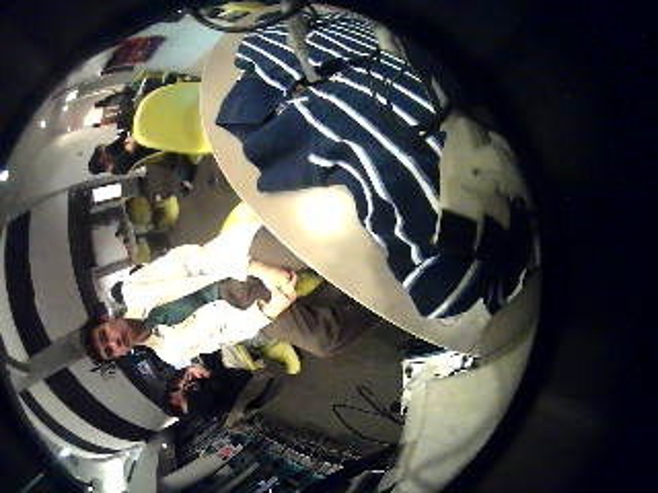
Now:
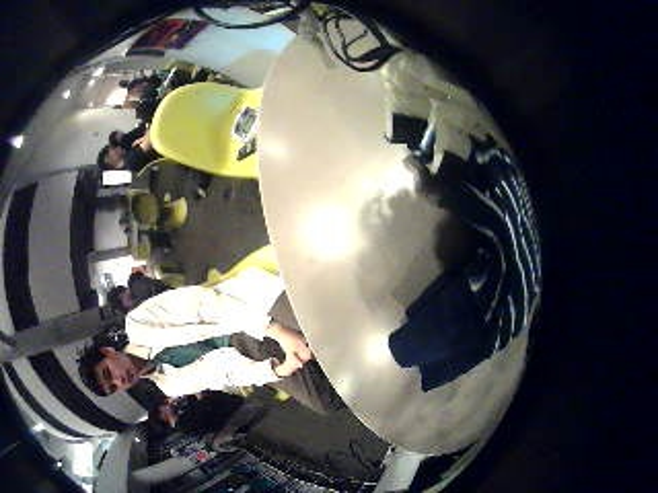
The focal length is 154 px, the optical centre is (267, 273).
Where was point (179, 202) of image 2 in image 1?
[170, 200]
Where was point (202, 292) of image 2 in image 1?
[188, 248]
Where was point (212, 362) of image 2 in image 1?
[205, 318]
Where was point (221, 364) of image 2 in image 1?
[213, 319]
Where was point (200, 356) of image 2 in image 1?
[192, 313]
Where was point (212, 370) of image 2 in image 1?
[206, 327]
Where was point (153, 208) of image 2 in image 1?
[145, 208]
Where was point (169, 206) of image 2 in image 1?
[161, 206]
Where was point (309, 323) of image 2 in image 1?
[239, 181]
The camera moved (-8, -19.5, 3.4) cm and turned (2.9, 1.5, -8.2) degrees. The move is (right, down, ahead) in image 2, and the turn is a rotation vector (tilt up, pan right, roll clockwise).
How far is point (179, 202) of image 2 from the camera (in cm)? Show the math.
Match in image 1: (170, 200)
Lens distortion: too large to triangulate
Depth by eye ≈ 219.8 cm
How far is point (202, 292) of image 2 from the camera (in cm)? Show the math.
Match in image 1: (188, 248)
Lens distortion: too large to triangulate
Depth by eye ≈ 54.1 cm
